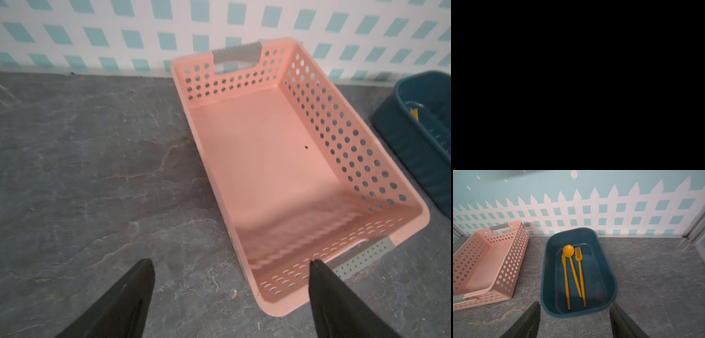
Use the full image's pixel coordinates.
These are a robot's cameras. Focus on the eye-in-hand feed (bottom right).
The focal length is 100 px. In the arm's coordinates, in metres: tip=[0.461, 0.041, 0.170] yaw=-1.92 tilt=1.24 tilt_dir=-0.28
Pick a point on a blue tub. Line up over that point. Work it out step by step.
Blue tub: at (601, 265)
Where the gripper would land: (586, 332)
Error right in the image ≈ 0.057 m
Error up in the image ≈ 0.132 m
Image right, in the arm's axes = (cos(yaw), sin(yaw)) = (cos(-1.92), sin(-1.92)) = (-0.342, -0.940)
Image up, in the arm's axes = (-sin(yaw), cos(yaw)) = (0.940, -0.342)
Move = error right × image right + error up × image up = 0.057 × (-0.342, -0.940) + 0.132 × (0.940, -0.342) = (0.105, -0.099) m
Target = tip + move = (0.461, 0.041) + (0.105, -0.099) = (0.566, -0.058) m
Length of the move = √(0.105² + (-0.099)²) = 0.144 m
Lined up already (within 0.02 m)? 0.144 ≥ 0.02, so no
